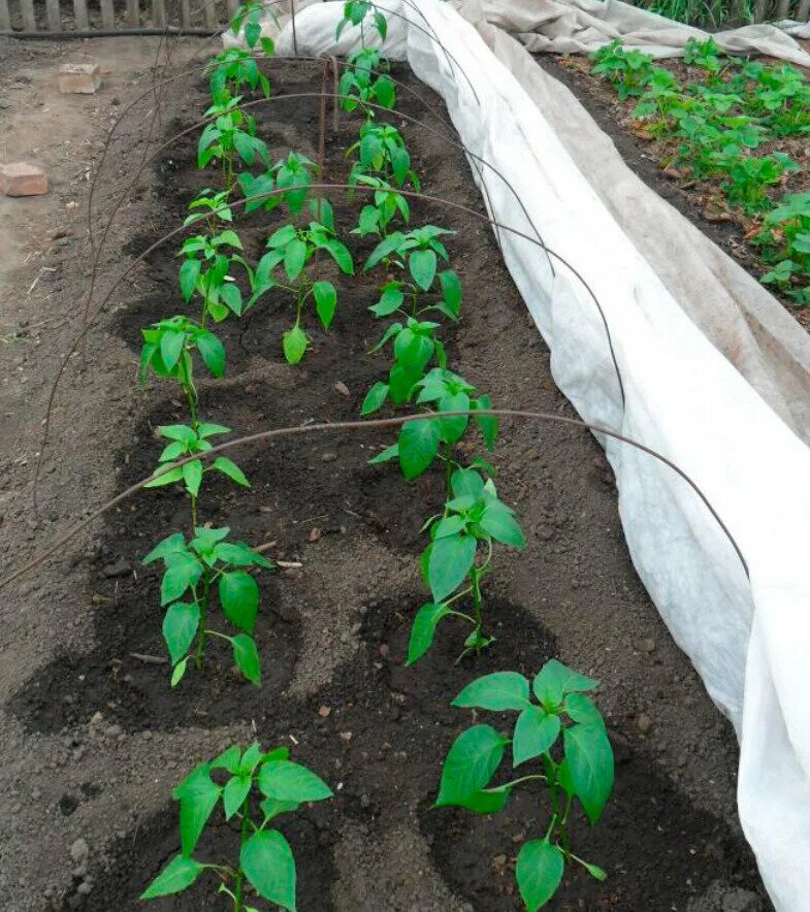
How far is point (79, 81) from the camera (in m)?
5.254
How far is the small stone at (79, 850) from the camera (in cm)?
175.0
